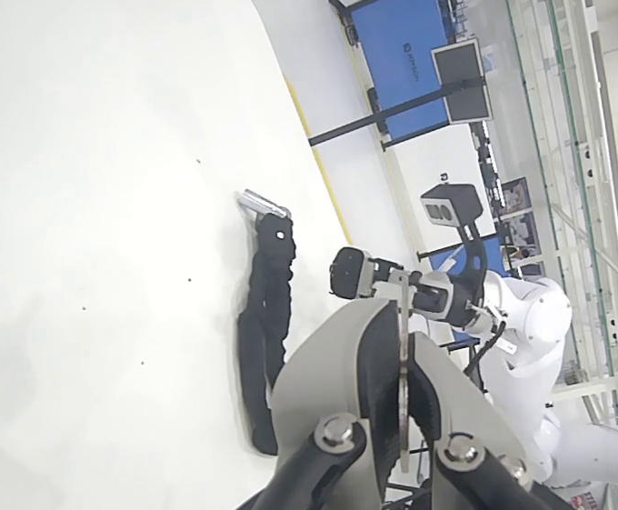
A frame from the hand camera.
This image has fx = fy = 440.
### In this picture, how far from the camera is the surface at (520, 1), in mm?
About 4939mm.

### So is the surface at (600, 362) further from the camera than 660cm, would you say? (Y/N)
N

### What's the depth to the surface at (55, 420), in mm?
About 256mm.

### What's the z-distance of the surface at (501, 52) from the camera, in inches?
Close to 201.3in.

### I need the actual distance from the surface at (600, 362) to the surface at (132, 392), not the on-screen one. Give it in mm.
Around 6327mm, point to point.

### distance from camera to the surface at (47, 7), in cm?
About 36.0cm from the camera.

